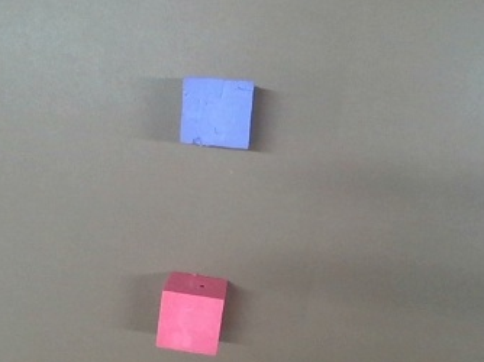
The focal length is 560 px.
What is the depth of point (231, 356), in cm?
61.3
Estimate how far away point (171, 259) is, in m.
0.589
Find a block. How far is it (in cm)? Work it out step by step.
Position in the image: (192, 299)
Edges: (185, 351), (197, 275)
Apparent span = √((197 − 185)² + (351 − 275)²) = 77 px
Actual span ≈ 7.7 cm
Depth = focal length × actual span ÷ apparent span = 560 × 7.7 ÷ 77 = 56.0 cm
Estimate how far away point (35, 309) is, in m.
0.603
